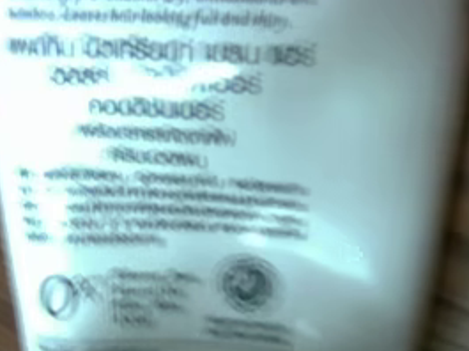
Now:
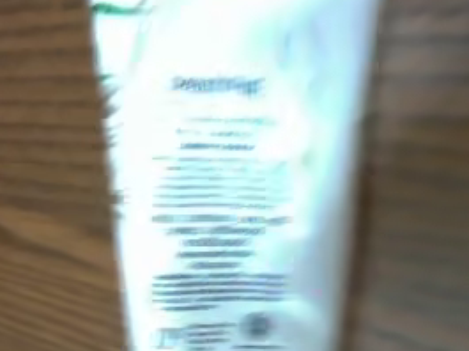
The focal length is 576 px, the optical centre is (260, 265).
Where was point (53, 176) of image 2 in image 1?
hidden
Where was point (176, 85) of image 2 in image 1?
out of view
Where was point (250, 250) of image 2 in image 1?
moved
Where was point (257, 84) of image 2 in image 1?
out of view
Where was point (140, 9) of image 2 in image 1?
out of view
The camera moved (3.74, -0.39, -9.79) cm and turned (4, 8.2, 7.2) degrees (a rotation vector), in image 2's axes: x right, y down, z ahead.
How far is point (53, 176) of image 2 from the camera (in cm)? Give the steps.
In image 1: hidden, so can't triangulate
Depth by eye ≈ 19.7 cm
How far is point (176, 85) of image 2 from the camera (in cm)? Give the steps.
In image 1: out of view, so can't triangulate
Depth by eye ≈ 13.3 cm
